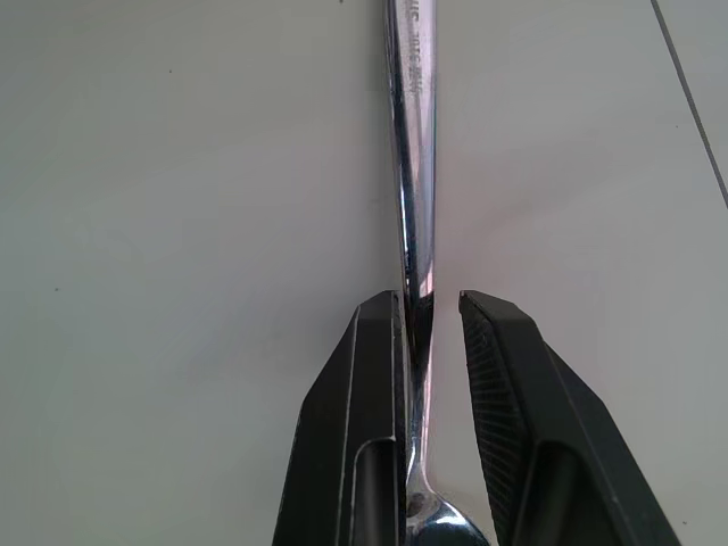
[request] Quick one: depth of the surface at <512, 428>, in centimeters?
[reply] I'd say 6.4cm.
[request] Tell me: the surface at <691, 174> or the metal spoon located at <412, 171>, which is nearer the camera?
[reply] Should be the metal spoon located at <412, 171>.
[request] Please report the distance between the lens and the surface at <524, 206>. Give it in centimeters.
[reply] Somewhere near 10.4cm.
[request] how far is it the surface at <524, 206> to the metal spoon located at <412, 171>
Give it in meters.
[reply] I get 0.031m.
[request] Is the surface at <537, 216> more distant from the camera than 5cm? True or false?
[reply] true
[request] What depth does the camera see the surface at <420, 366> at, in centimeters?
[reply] Somewhere near 9.8cm.
